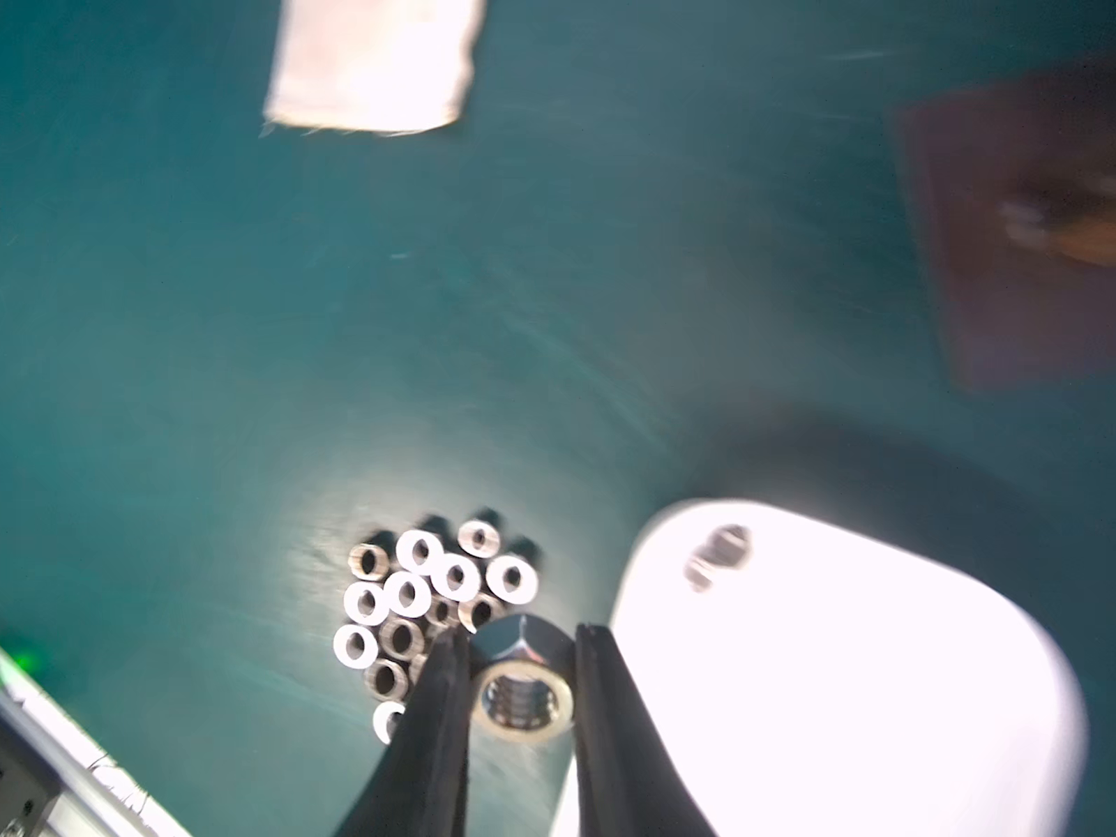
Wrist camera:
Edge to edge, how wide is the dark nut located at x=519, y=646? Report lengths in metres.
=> About 0.017 metres, judging by the image.
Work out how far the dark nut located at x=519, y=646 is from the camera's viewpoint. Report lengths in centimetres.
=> Close to 8.2 centimetres.
